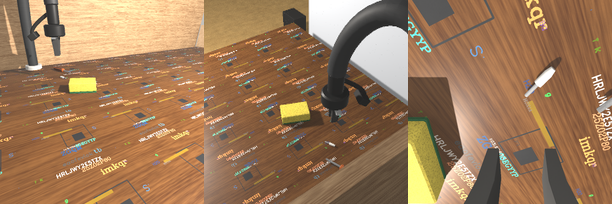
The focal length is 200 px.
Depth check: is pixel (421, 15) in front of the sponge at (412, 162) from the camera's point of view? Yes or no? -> yes
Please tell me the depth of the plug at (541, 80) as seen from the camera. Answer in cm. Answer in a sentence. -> From the viewpoint of this photo, the plug at (541, 80) is 18.8 cm away.
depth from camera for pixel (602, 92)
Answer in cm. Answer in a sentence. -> The camera is separated from pixel (602, 92) by 20.2 cm.
